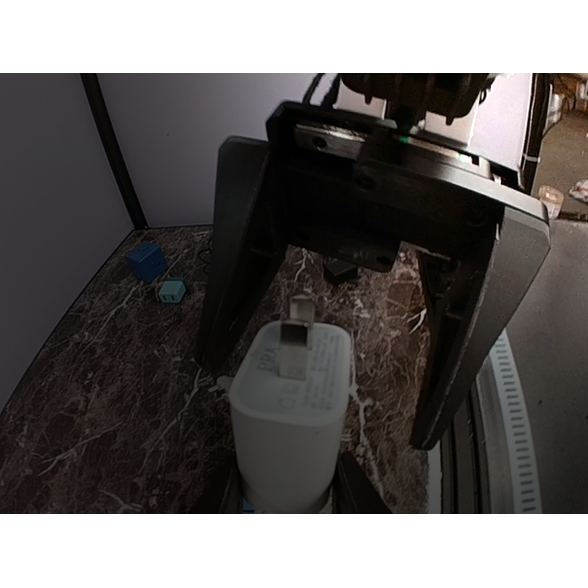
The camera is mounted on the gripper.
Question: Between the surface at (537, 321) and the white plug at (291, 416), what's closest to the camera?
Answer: the white plug at (291, 416)

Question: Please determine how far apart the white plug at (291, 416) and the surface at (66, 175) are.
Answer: approximately 80.8 centimeters

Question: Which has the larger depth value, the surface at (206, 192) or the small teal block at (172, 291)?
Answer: the surface at (206, 192)

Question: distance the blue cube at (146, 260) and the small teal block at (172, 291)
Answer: approximately 10.1 centimeters

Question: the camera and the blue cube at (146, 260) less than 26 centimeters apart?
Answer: no

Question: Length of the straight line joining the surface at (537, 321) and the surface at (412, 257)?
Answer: approximately 26.3 centimeters

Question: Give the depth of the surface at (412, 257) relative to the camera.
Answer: approximately 60.6 centimeters

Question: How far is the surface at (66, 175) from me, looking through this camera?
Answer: approximately 60.9 centimeters

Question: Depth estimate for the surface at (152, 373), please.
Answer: approximately 47.0 centimeters

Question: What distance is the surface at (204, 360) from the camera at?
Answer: approximately 10.4 centimeters

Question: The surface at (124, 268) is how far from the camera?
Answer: approximately 69.6 centimeters

